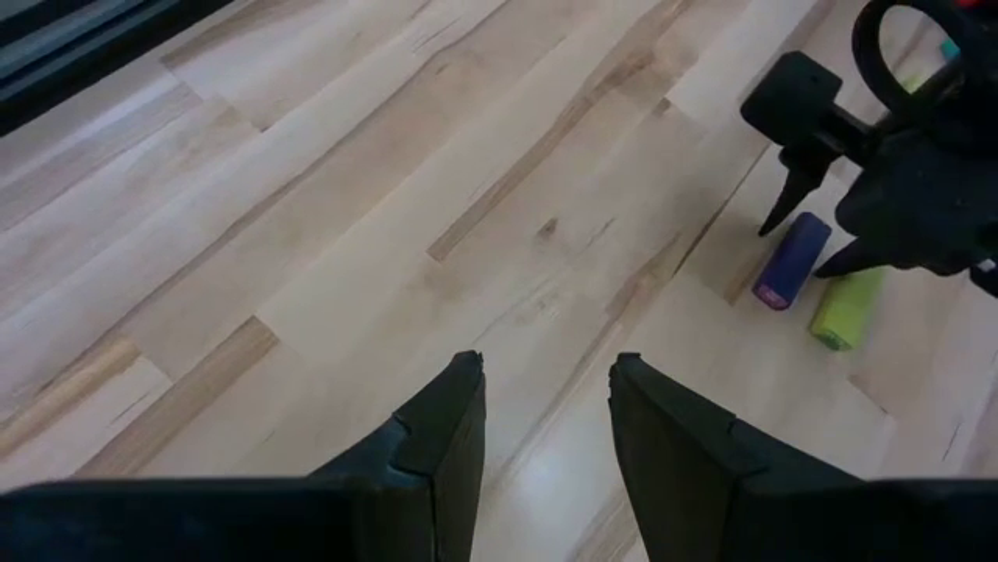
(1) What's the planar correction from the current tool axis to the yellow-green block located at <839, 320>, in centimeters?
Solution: Go 21.3 cm right and 8.0 cm down.
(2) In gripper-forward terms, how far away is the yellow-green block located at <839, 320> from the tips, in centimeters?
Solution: Looks like 21.0 cm.
